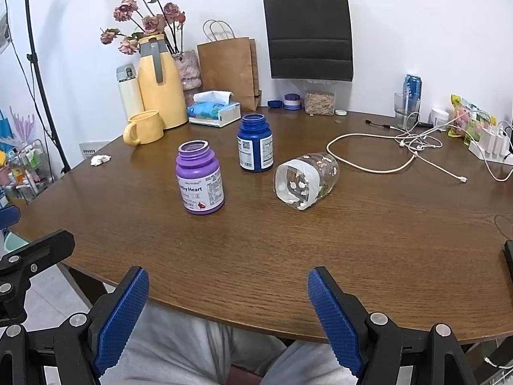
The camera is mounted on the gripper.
Which side of the blue bottle near (x=255, y=142), left or right from the camera's view, can a gripper come in from sideways with no risk of bumping the yellow mug near (x=143, y=127)? Answer: right
Would an on-camera flash light the yellow mug near (x=143, y=127) more strongly than the blue bottle near (x=255, y=142)? Answer: no
Making a collage where they overlap and the real depth order is kept, which of the yellow thermos jug near (x=161, y=83) or the purple bottle near (x=199, y=178) goes in front? Answer: the purple bottle
If a tool must reach the yellow mug near (x=143, y=127) from the side facing the blue bottle near (x=255, y=142), is that right or left, from the camera's view? Answer: right
